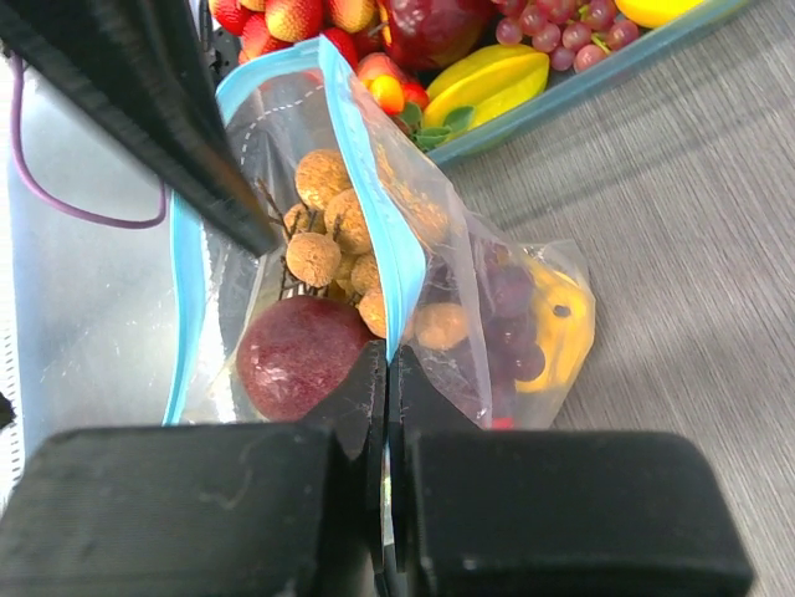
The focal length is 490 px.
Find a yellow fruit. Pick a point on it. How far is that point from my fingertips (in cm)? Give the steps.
Where the fingertips would meet: pixel (390, 357), depth ~ 14.9 cm
Yellow fruit: pixel (495, 86), depth ~ 32.3 cm
Forward = object depth - fingertip depth = 32.3 - 14.9 = 17.4 cm
Right of the fingertips ~ 6.6 cm
Down from the fingertips ~ -15.9 cm
Straight-line distance = sqrt(forward**2 + right**2 + down**2) = sqrt(17.4**2 + 6.6**2 + (-15.9)**2) = 24.5 cm
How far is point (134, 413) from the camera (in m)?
0.521
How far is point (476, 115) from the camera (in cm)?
32.8
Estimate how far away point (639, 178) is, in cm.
31.8
